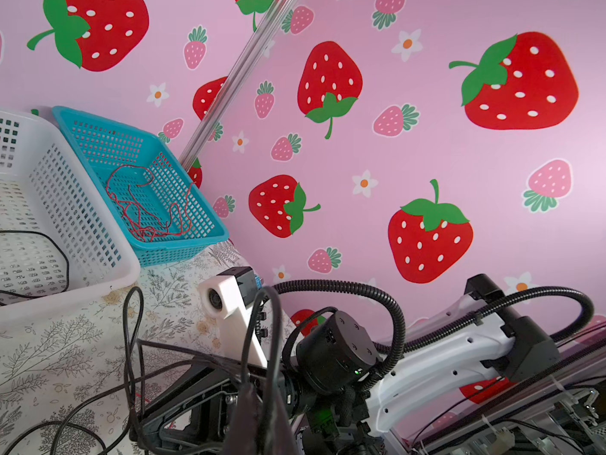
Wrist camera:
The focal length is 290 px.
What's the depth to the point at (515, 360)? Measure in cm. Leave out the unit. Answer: 34.2
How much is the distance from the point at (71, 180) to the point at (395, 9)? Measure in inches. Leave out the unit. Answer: 29.9
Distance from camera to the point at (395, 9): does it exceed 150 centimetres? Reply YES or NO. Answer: NO
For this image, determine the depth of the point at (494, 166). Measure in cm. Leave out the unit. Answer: 67.2
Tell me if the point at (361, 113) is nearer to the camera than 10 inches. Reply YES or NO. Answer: NO
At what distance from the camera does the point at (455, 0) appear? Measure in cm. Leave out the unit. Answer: 67.0
